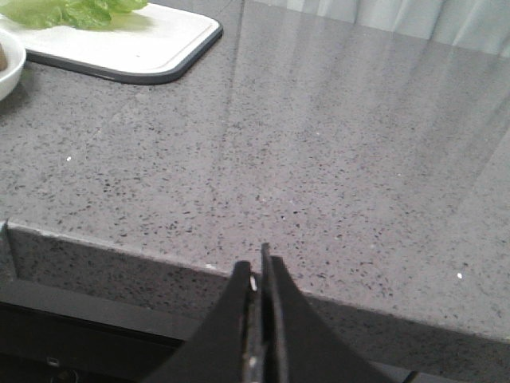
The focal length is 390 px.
Before approaching the lettuce, the arm must first move 8.2 inches left and 3.5 inches up.
The lettuce is at a depth of 14.6 inches.
